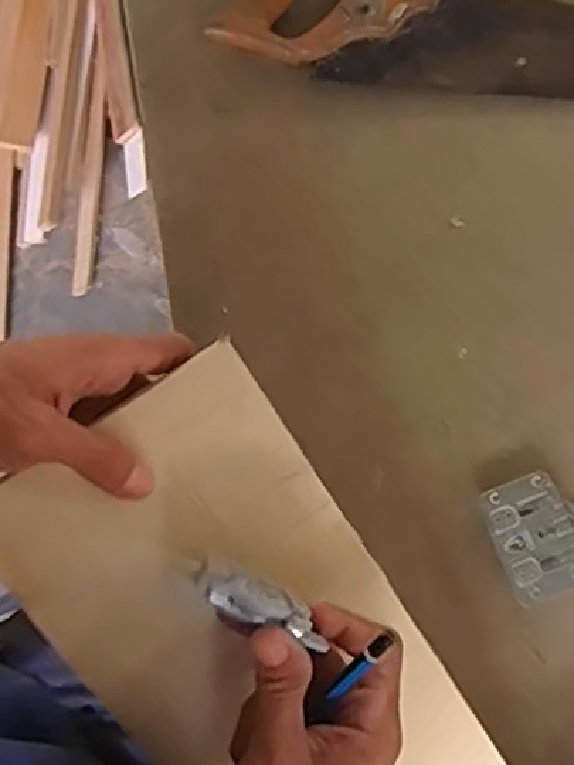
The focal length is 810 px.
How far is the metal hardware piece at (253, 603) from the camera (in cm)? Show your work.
Edges: (195, 571), (330, 650)
True size ~ 6.9 cm
Size in pixels = sqrt((330 - 195)**2 + (650 - 571)**2) = 156 px
Depth = focal length * true size / size in pixels = 810 * 6.9 / 156 = 35.8 cm
